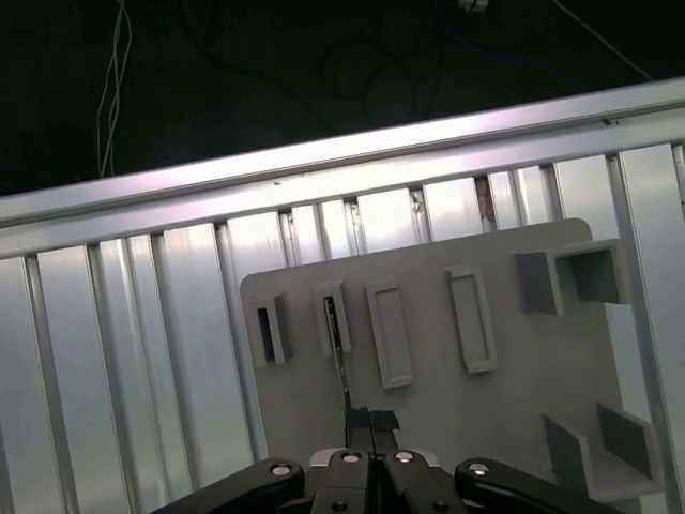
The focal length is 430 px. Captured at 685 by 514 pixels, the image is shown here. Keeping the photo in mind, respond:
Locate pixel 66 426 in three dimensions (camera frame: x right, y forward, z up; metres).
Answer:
(-0.167, 0.256, -0.100)

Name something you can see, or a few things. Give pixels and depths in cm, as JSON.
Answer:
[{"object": "grey fixture plate", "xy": [428, 418], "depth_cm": 24.4}]

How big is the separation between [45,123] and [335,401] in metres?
1.246

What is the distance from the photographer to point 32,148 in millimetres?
1108

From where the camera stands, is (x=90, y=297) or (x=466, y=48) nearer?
(x=90, y=297)

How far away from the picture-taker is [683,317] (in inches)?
9.84

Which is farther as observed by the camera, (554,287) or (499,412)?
(499,412)

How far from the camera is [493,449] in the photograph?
243 mm

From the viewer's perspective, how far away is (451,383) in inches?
9.61

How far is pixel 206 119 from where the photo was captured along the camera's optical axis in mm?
1090

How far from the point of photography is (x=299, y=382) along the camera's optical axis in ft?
0.811

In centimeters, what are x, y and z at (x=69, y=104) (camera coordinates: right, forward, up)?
(-71.8, 110.8, 42.0)

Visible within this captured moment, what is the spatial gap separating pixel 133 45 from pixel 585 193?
1.220m

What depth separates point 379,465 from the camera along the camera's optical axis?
0.399ft

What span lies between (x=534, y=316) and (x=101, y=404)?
0.867 ft

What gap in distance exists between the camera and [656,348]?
0.250 m

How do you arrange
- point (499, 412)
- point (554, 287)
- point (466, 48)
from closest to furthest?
point (554, 287) → point (499, 412) → point (466, 48)

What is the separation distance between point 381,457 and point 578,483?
15.2cm
